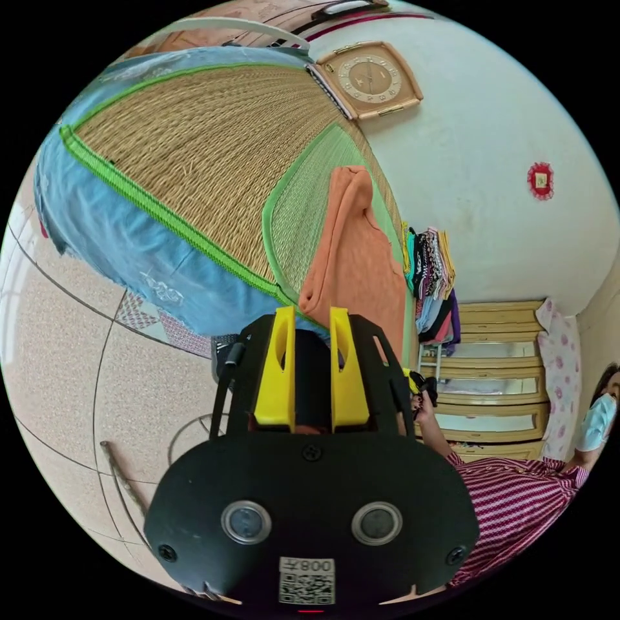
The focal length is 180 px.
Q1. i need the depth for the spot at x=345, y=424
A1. Approx. 6.2 centimetres.

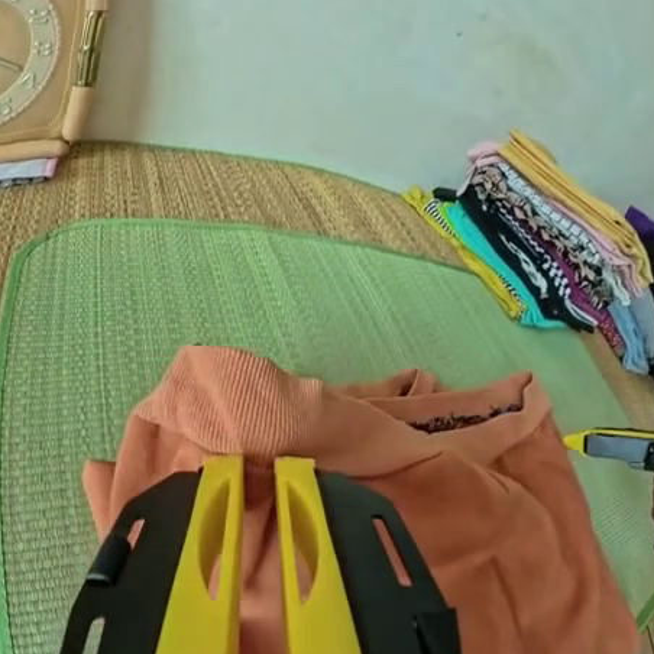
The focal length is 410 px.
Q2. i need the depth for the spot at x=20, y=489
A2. Approx. 26.7 centimetres.

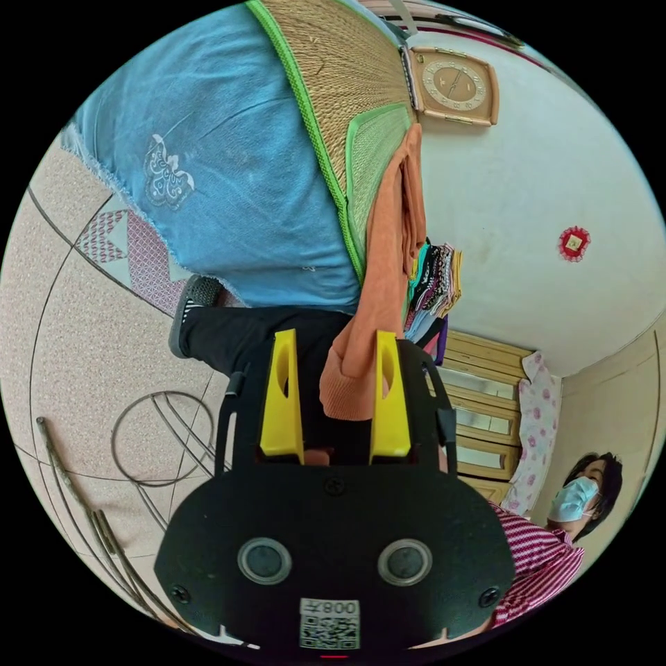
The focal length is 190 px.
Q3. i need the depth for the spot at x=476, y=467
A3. Approx. 157.6 centimetres.

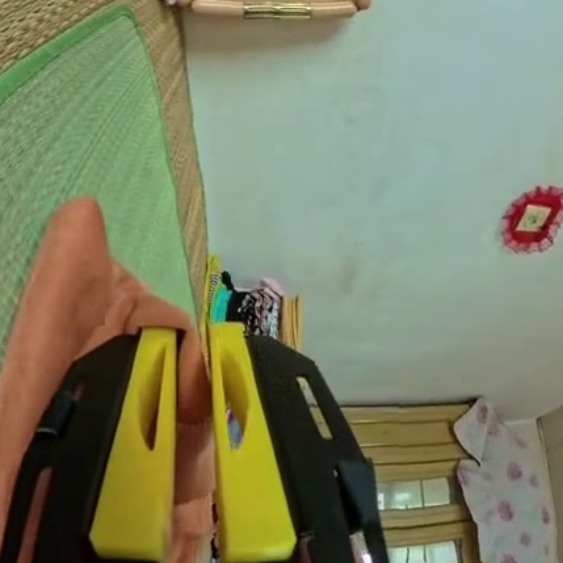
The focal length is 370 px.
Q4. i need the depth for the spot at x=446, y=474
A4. Approx. 225.2 centimetres.

